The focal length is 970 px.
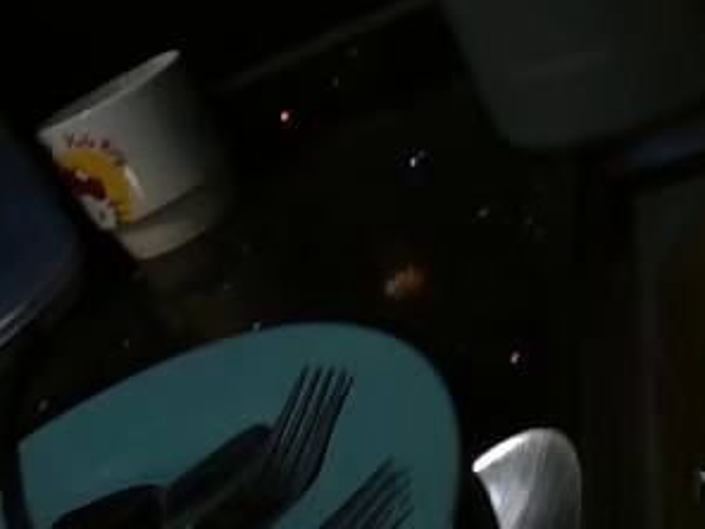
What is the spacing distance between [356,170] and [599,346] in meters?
0.23

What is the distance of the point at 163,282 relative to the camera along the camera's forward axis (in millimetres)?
465

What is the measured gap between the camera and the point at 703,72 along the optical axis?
0.35 metres

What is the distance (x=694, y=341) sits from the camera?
335 mm

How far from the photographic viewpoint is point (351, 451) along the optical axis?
0.22 meters

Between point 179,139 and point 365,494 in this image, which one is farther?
point 179,139

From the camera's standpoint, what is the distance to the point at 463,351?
278 millimetres

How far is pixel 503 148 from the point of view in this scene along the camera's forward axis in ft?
1.34

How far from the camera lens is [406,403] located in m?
0.22

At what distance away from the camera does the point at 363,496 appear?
7.89 inches

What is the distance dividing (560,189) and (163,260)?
228mm

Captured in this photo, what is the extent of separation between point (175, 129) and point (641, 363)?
280 mm

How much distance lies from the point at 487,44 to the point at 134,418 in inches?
7.59

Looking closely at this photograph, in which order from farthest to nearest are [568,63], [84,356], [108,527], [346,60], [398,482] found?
[346,60] > [84,356] > [568,63] > [398,482] > [108,527]

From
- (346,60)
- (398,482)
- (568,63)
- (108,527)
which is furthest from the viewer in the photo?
(346,60)

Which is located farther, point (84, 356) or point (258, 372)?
point (84, 356)

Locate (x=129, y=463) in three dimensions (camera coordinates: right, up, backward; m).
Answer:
(-0.068, -0.060, -0.286)

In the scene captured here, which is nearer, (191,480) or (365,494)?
(365,494)

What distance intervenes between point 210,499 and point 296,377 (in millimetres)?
42

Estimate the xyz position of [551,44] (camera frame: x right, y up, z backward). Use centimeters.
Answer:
(7.1, 7.9, -35.5)

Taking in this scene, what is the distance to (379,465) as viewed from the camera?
206 mm

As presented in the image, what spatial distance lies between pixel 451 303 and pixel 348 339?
0.06m

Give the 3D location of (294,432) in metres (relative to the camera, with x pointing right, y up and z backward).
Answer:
(-0.015, -0.044, -0.246)
